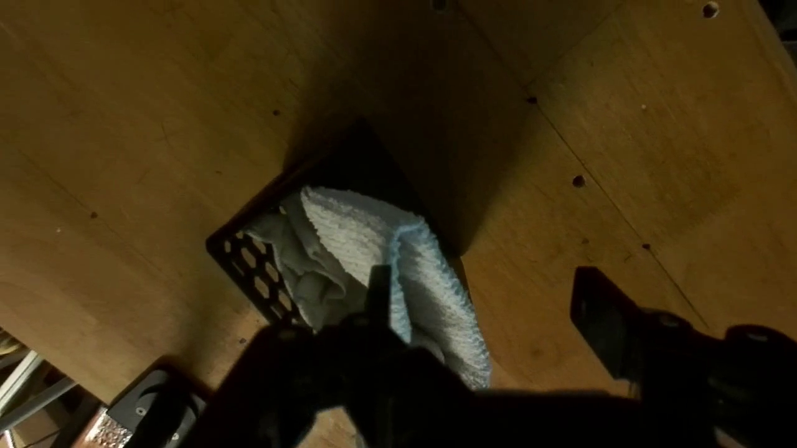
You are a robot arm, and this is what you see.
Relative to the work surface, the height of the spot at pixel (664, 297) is 0.000 m.
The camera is 0.328 m above the work surface.
